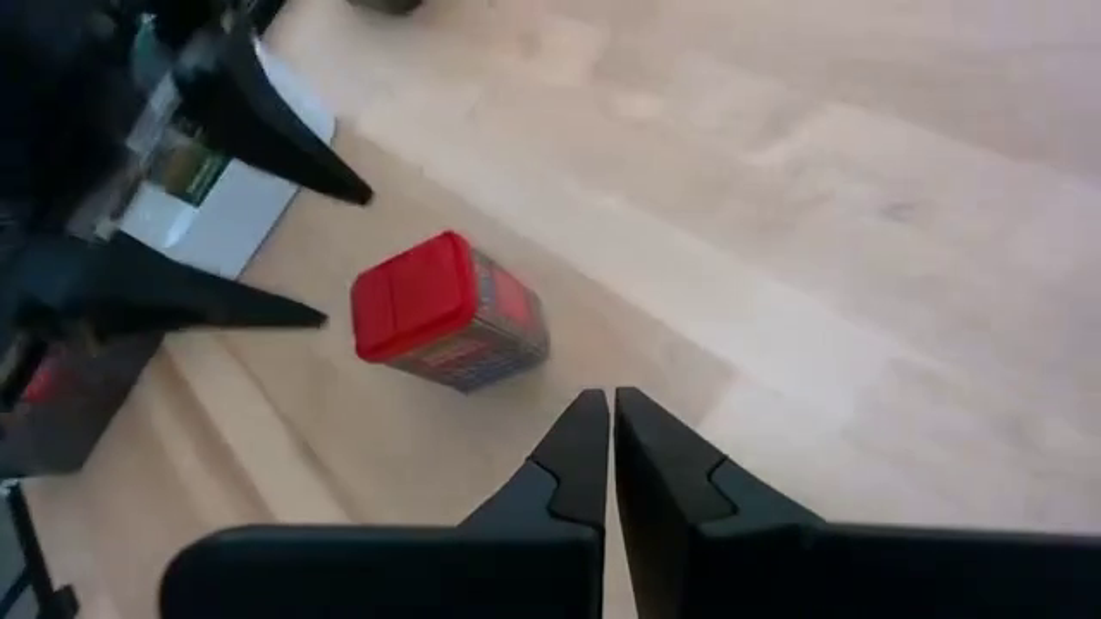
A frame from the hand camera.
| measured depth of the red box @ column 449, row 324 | 24.1 centimeters. |
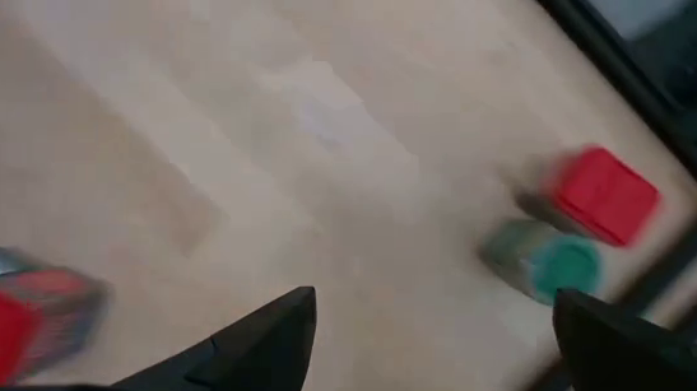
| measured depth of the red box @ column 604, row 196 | 26.5 centimeters. |
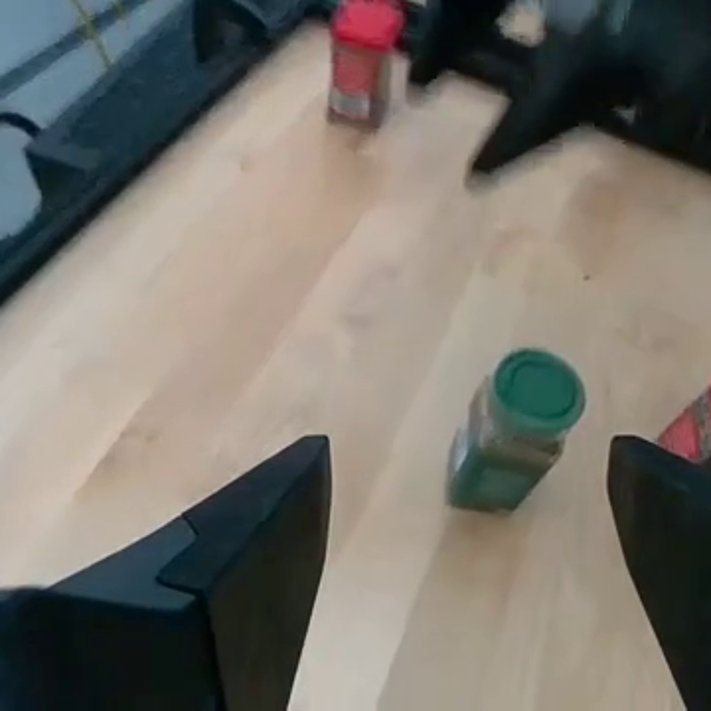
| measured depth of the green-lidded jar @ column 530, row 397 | 29.1 centimeters. |
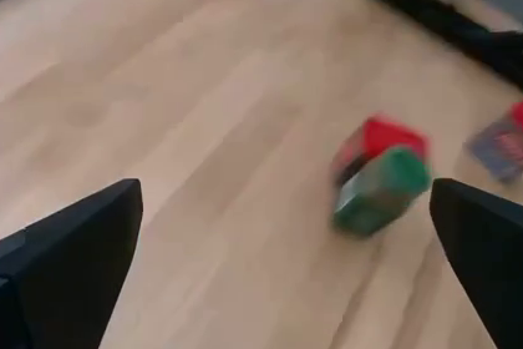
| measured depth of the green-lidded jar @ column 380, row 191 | 32.5 centimeters. |
